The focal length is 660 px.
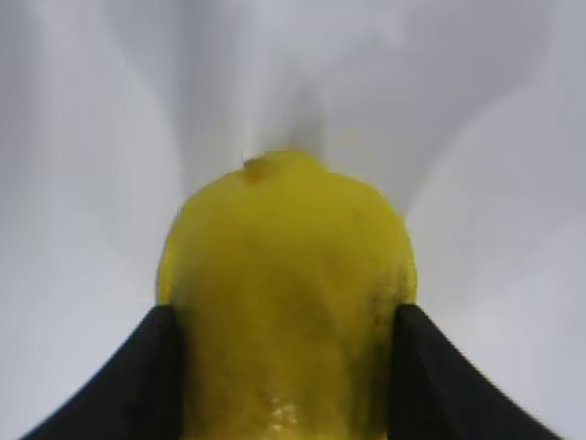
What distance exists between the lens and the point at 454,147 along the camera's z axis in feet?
0.45

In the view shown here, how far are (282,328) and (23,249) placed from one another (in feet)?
0.27

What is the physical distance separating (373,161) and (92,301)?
76 millimetres

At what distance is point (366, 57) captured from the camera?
0.13 meters

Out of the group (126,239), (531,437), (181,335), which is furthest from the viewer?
(126,239)

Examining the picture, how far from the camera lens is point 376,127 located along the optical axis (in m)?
0.14

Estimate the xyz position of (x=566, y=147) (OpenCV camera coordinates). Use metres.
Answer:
(0.055, -0.015, 0.134)

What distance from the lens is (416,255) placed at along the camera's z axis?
0.483 ft

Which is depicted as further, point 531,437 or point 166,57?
point 166,57

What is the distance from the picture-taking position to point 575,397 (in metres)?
0.16

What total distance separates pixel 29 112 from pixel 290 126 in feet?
0.19

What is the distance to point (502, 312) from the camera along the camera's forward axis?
0.495 ft

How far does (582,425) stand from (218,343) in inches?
4.03

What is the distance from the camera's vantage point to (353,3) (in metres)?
0.13

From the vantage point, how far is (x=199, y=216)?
11.4 cm

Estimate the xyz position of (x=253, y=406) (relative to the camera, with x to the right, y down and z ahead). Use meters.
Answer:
(-0.006, 0.029, 0.104)

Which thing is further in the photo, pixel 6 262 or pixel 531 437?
pixel 6 262

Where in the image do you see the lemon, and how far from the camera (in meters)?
(286, 251), 0.106 meters
